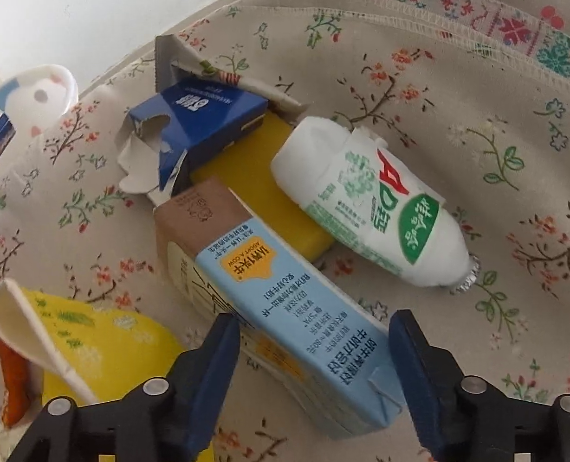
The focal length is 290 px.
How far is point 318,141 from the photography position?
12.4cm

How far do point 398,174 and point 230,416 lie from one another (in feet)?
0.433

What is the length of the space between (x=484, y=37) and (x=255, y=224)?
5.05 inches

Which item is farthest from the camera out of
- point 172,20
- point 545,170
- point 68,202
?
point 172,20

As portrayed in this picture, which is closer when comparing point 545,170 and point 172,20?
point 545,170

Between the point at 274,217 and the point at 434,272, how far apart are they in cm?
7.4

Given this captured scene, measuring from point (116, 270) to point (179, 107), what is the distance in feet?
0.296

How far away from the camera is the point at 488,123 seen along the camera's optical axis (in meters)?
0.118

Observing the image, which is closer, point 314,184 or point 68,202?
point 314,184

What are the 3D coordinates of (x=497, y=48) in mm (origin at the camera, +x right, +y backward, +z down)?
(90, -104, -80)

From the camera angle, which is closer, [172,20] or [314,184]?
[314,184]

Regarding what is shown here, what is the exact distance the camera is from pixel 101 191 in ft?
0.592

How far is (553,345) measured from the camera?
133mm

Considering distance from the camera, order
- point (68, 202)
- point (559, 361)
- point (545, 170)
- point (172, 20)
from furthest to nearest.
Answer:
point (172, 20)
point (68, 202)
point (559, 361)
point (545, 170)

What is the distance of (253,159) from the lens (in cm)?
15.0

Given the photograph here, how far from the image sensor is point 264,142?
6.04 inches

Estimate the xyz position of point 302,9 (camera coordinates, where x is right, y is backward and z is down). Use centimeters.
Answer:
(0.8, -17.2, -13.9)

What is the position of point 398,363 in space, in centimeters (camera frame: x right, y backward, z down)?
(3.3, -8.7, 4.0)

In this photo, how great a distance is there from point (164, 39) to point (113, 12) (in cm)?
60.0

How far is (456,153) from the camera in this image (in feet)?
0.434

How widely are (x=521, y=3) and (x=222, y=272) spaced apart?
0.552 ft

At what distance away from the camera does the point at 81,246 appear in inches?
6.47

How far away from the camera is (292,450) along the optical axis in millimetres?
123
